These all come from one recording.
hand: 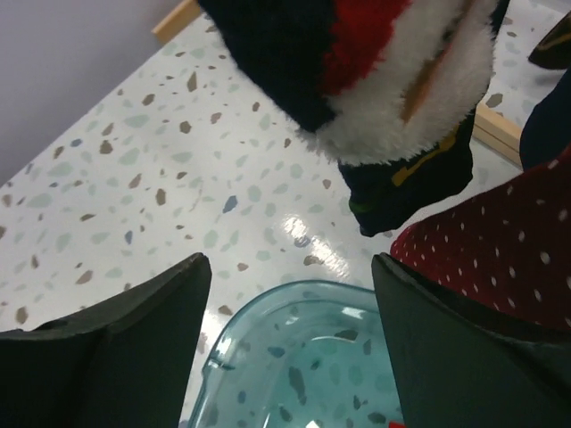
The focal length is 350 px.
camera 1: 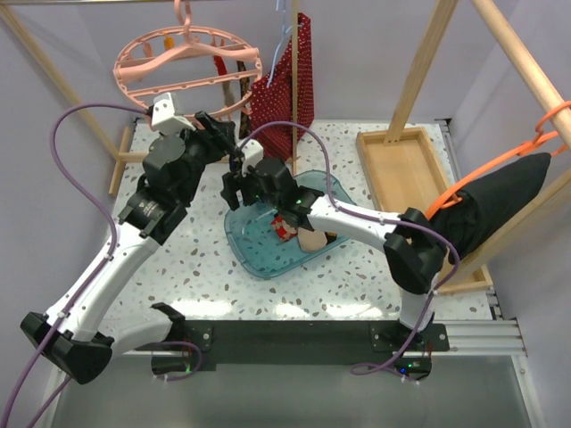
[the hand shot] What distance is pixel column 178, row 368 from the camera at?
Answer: Depth: 112 mm.
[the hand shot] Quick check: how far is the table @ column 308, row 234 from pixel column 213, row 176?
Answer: My estimate is 128 mm.
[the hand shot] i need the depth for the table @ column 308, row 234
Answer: The depth is 347 mm.
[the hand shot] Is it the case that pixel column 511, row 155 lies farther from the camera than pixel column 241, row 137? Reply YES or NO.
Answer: NO
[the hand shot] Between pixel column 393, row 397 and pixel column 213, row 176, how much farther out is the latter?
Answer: Close to 106 mm.
